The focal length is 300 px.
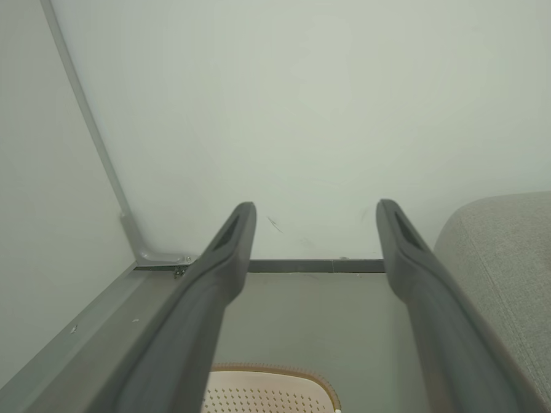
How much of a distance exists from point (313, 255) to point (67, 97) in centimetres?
80.1

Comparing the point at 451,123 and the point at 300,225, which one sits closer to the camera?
the point at 451,123

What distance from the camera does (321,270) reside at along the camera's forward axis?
91.3 cm

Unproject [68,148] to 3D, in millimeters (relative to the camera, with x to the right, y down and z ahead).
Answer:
(-545, -154, 835)

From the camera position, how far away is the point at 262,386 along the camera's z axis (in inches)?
20.05

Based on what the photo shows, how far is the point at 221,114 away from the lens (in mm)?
784

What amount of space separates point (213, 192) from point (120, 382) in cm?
85.9

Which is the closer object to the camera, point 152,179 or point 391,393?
point 391,393

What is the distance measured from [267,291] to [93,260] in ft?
1.608

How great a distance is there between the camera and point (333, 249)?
0.874 metres

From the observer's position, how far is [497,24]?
20.74 inches

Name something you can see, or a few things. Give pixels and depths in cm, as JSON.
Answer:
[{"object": "seat", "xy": [508, 268], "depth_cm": 32.4}]

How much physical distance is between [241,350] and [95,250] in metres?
0.504

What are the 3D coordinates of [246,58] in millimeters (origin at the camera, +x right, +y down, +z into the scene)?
(-67, -342, 702)

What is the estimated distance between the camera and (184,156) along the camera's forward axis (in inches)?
34.34

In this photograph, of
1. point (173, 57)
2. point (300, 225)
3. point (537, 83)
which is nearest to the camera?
point (537, 83)

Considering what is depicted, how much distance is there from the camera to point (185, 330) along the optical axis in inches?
2.73

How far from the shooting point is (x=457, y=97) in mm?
606
